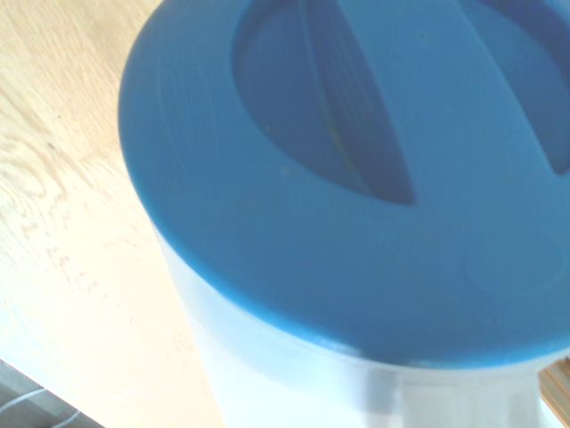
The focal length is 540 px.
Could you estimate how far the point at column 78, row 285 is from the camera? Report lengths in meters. Depth: 0.438 m.
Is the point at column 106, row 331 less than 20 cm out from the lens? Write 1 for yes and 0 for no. 0
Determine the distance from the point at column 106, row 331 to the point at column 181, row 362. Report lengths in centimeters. roughly 8.8 cm
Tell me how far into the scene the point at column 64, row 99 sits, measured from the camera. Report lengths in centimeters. Around 34.2 cm.
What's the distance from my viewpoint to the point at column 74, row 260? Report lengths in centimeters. 42.2 cm.
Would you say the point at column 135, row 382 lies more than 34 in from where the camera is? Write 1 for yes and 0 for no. 0
